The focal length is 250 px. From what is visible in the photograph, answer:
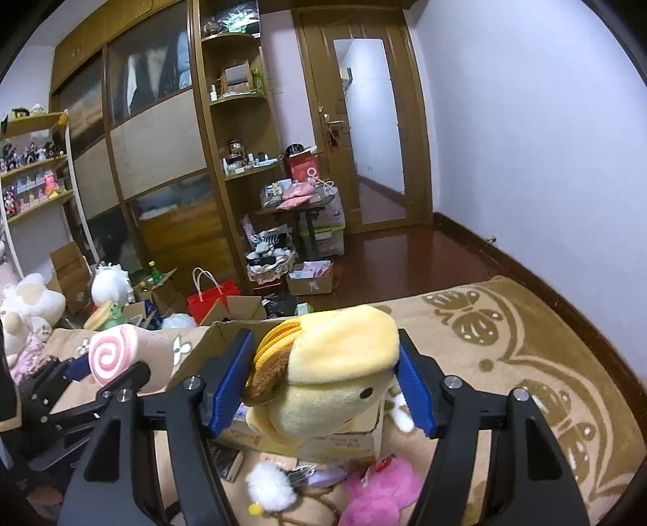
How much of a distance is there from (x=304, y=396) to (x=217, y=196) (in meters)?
1.350

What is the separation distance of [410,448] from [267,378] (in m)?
0.244

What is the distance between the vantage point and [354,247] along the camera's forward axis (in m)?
1.876

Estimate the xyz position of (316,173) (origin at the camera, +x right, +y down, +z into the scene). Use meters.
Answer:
(-0.046, -0.656, 1.635)

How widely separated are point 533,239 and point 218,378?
1450 millimetres

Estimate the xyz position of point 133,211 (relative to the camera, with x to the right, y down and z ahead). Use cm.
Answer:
(-123.1, -37.3, 125.3)

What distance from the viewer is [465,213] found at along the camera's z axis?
159.6 cm

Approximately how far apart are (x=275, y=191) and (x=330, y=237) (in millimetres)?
493

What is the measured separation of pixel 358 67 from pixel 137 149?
1.682m

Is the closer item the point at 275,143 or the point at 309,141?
the point at 275,143

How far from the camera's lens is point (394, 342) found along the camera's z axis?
0.096m

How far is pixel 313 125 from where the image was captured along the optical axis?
1.626m

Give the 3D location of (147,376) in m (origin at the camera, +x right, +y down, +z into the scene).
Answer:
(-0.133, 0.082, 0.142)

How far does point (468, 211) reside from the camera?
1545mm

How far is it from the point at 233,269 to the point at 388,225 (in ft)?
4.338

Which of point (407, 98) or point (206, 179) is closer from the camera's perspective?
point (206, 179)

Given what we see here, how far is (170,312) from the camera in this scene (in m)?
1.147

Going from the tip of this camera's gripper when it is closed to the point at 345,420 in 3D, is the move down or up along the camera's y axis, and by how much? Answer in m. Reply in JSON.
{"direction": "down", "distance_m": 0.034}

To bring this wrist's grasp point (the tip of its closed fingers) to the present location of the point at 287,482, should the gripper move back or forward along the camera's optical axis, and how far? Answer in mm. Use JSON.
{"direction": "forward", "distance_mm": 57}

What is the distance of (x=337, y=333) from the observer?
0.096 metres

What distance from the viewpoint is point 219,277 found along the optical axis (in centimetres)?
149.8

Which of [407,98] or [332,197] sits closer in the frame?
[332,197]

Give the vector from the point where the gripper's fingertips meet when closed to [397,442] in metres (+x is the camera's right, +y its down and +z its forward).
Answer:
(0.088, 0.172, 0.107)

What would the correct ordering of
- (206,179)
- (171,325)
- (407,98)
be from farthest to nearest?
(407,98), (206,179), (171,325)

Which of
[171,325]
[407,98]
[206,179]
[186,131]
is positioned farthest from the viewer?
[407,98]

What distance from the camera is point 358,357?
0.092 m

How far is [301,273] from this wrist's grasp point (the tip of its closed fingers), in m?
1.225
